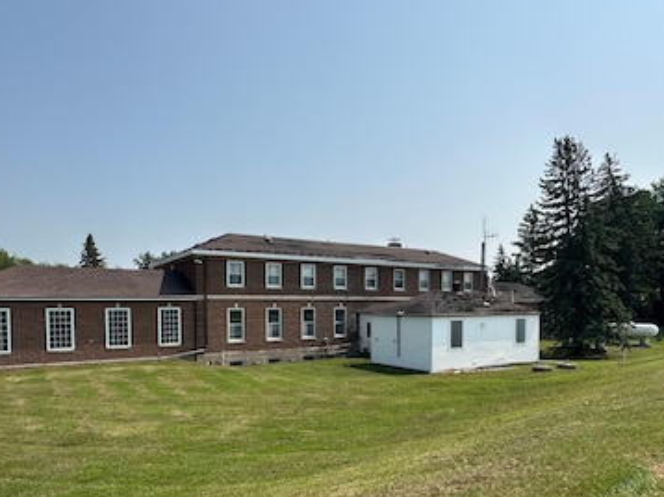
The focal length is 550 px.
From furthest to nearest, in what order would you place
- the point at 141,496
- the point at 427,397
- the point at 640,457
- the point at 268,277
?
the point at 268,277 → the point at 427,397 → the point at 141,496 → the point at 640,457

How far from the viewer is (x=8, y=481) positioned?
363 inches

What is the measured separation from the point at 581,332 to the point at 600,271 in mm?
3750

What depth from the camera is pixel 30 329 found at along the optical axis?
958 inches

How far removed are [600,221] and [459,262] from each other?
9751 mm

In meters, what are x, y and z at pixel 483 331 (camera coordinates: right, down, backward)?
(7.48, 4.19, -26.89)

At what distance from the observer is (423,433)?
38.8ft

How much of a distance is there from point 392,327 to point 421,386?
27.0ft

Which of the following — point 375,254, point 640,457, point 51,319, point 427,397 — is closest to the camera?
point 640,457

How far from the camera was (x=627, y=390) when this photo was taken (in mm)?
11924

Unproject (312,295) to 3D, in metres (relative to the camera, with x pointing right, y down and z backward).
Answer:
(-1.16, 2.96, -32.63)

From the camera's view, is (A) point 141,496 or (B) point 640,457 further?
(A) point 141,496

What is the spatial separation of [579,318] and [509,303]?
15.2ft

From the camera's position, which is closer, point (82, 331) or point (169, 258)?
point (82, 331)

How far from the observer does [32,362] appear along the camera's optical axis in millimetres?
24168

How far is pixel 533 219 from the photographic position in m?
53.2

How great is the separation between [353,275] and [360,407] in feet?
62.0

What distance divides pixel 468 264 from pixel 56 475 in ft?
112

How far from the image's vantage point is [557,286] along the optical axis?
32050 mm

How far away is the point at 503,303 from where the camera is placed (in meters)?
29.5

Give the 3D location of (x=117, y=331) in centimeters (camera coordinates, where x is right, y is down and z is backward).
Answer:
(-1045, 414, -2664)

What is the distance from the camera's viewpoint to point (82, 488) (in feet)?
28.8

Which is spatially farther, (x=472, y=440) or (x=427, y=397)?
(x=427, y=397)
